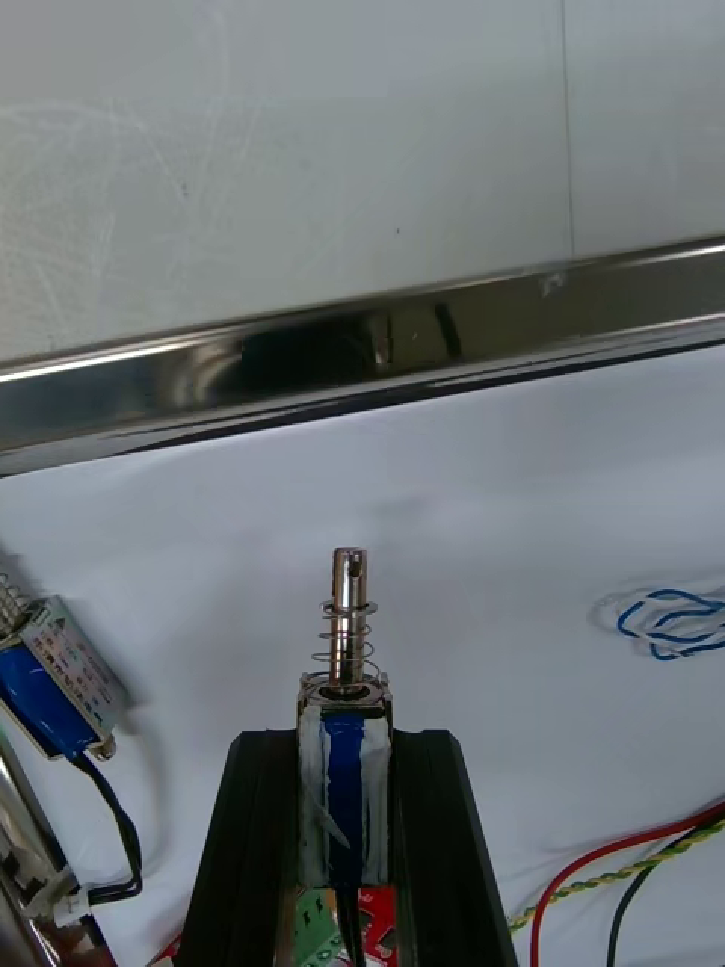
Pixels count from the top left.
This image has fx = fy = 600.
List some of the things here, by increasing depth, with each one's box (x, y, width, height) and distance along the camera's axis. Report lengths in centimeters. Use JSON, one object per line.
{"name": "black wire", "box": [71, 754, 72, 151], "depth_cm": 13.3}
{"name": "blue white wire", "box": [609, 588, 116, 74], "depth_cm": 14.1}
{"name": "green printed part", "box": [295, 890, 48, 77], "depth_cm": 14.9}
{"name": "red printed part", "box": [359, 887, 38, 80], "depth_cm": 16.3}
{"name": "black wire", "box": [606, 810, 119, 157], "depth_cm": 17.5}

